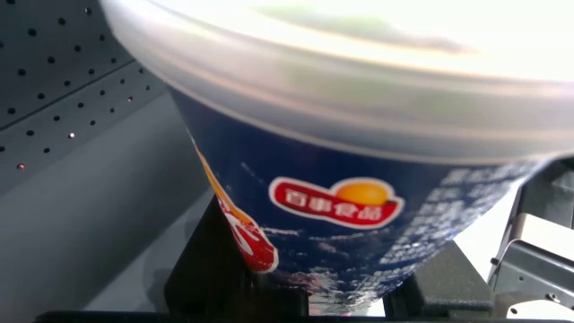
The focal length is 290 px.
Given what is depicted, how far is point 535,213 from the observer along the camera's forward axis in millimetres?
422

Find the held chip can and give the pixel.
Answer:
(341,170)

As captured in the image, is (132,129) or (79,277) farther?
(132,129)

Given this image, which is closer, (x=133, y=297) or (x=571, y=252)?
(x=133, y=297)

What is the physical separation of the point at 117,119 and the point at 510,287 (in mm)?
525

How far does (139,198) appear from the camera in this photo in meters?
0.26

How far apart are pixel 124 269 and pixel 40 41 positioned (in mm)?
188

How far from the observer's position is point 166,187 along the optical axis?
0.27 m

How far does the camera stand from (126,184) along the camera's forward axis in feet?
0.86

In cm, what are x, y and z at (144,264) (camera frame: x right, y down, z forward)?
(-10.7, 7.3, 22.1)

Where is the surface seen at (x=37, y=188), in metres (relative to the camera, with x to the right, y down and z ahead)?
(-0.213, 0.017, 0.248)

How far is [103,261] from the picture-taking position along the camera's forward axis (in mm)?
219

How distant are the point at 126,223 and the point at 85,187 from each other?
0.182ft

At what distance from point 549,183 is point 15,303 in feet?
2.19

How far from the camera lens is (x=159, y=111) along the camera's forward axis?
326mm

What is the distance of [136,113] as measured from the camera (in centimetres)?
31.8

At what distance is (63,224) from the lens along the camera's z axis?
9.12 inches
